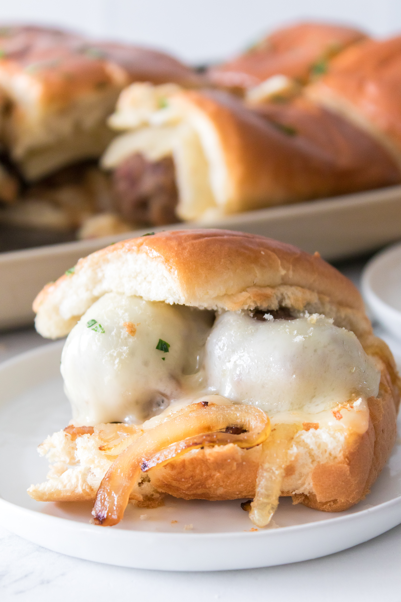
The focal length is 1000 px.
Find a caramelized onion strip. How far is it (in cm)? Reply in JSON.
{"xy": [163, 439], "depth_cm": 24.7}
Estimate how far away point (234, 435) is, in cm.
24.6
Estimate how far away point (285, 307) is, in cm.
27.7
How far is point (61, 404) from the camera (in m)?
0.304
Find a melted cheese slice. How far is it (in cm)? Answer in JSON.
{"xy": [288, 364], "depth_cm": 25.6}
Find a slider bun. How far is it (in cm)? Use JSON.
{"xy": [204, 280], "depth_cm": 26.1}
